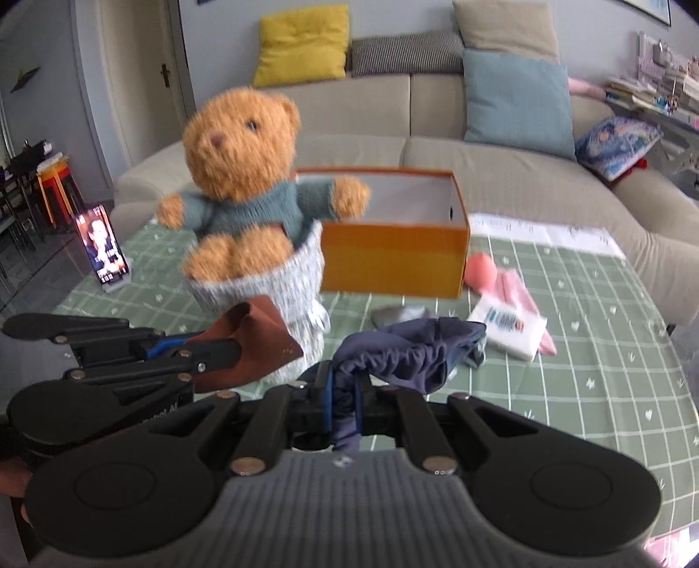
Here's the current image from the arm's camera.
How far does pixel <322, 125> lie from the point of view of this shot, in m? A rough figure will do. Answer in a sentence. Pixel <322, 125> appears at a camera distance of 1.22 metres.
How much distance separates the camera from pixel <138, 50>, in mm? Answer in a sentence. Pixel <138, 50> lies at roughly 1742 millimetres from the camera.
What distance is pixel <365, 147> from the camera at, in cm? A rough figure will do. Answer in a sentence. Pixel <365, 147> has a depth from the camera of 100 centimetres.
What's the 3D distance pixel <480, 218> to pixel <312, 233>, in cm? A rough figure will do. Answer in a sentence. The distance separating pixel <480, 218> and pixel <312, 233> is roughly 45 centimetres.
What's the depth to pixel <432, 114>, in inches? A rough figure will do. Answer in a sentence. The camera is separated from pixel <432, 114> by 43 inches.
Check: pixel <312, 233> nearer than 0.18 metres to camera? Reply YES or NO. NO
